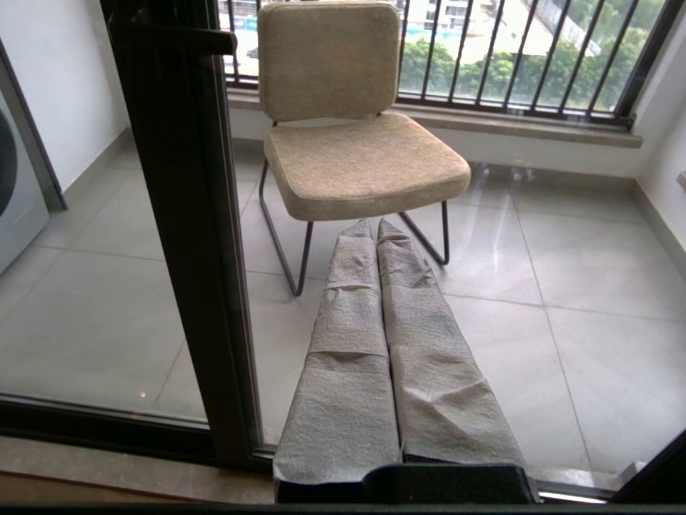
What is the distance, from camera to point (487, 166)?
2.13 meters

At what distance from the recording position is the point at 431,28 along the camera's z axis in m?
1.92

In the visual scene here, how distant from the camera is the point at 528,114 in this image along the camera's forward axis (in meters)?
2.08

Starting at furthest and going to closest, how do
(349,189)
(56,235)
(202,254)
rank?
(56,235) > (349,189) > (202,254)

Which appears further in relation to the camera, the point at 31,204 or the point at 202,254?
the point at 31,204

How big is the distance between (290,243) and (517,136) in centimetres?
109.5

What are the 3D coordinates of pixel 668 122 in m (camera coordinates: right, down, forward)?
(1.317, -0.545, 1.894)

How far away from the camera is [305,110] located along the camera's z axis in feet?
5.54

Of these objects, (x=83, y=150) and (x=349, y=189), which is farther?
(x=83, y=150)

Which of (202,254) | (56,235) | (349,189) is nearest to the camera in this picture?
(202,254)

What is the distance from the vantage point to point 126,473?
1.10m

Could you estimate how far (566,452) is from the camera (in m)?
1.22

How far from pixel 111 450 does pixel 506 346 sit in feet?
3.84

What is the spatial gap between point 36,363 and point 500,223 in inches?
67.75

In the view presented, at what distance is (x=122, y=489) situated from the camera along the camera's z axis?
108.0cm

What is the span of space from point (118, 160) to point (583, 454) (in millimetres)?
2079

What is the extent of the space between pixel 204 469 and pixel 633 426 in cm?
116.2

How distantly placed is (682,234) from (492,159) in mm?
783

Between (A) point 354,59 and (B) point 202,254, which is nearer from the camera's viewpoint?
(B) point 202,254

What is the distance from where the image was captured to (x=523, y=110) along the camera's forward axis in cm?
207.7

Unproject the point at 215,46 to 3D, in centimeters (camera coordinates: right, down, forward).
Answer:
(-11.2, -18.4, 40.8)

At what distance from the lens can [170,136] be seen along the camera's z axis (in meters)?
0.54

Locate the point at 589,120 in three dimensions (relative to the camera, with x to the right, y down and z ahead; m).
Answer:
(1.075, -0.594, 2.045)
